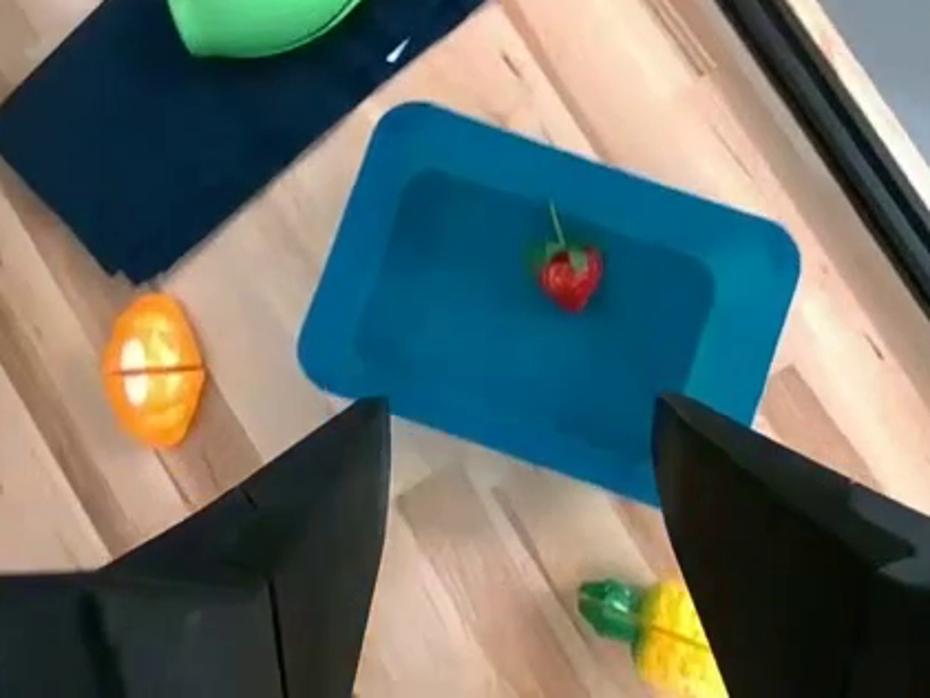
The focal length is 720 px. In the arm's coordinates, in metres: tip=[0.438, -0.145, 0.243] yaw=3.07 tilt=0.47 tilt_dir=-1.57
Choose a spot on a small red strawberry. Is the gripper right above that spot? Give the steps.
Small red strawberry: at (573, 266)
Spot straight below the gripper: (501, 393)
Offset right in the picture: about 0.032 m
Offset up in the picture: about 0.058 m
Picture right, in the arm's axes = (cos(yaw), sin(yaw)) = (cos(3.07), sin(3.07)) = (-0.997, 0.072)
Picture up, in the arm's axes = (-sin(yaw), cos(yaw)) = (-0.072, -0.997)
Move = offset right * picture right + offset up * picture up = 0.032 * (-0.997, 0.072) + 0.058 * (-0.072, -0.997) = (-0.036, -0.056) m
Goal = tip + move = (0.438, -0.145) + (-0.036, -0.056) = (0.402, -0.201) m
Distance to move = sqrt((-0.036)^2 + (-0.056)^2) = 0.067 m
Lined up (within 0.02 m)? 0.067 >= 0.02, so no
